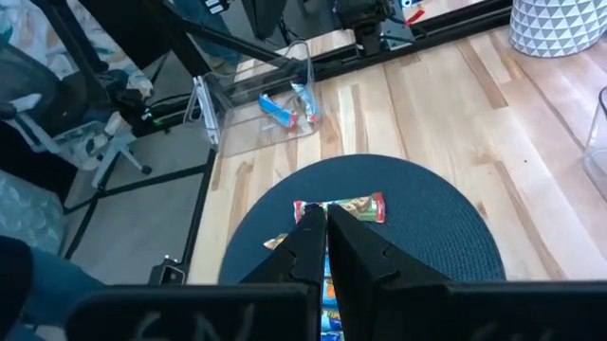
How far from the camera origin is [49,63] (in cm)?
214.4

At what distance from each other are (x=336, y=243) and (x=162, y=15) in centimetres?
62.7

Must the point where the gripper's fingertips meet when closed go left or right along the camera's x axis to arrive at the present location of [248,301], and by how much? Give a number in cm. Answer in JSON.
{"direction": "left", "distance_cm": 1.7}

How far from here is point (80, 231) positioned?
2048 mm

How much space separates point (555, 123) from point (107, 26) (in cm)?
338.0

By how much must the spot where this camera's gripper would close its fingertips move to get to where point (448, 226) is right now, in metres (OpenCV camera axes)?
(0.176, 0.057, 0.284)

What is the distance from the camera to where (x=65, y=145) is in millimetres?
1959

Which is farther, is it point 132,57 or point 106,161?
point 132,57

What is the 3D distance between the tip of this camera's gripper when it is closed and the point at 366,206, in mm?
332

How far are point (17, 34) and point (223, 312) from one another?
2.881 m

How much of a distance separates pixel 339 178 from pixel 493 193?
21.6 centimetres

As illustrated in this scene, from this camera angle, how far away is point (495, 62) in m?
0.532

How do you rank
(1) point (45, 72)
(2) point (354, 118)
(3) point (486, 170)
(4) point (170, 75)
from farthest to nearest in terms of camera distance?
1. (4) point (170, 75)
2. (1) point (45, 72)
3. (2) point (354, 118)
4. (3) point (486, 170)

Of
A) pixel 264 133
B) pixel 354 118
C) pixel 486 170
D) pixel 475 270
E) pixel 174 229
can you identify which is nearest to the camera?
pixel 475 270

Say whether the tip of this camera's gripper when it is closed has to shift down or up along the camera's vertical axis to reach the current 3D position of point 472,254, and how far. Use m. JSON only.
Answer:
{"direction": "down", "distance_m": 0.084}

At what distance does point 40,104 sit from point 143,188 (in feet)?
2.454

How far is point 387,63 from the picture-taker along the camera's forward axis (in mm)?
635

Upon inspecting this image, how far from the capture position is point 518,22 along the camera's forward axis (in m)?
0.495

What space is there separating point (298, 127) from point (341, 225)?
52.5cm

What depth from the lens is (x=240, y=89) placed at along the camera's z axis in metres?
0.738

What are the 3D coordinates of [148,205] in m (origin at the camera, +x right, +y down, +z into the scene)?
(-0.975, 0.235, 1.957)

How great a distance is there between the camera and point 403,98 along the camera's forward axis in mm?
560

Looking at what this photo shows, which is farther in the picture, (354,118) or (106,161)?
(106,161)

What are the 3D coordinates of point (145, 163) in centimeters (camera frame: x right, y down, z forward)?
(-114.2, -3.4, 225.1)

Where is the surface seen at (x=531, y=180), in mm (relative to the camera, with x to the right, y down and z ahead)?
(294, 16, 392)

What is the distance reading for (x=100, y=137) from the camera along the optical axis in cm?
233.8
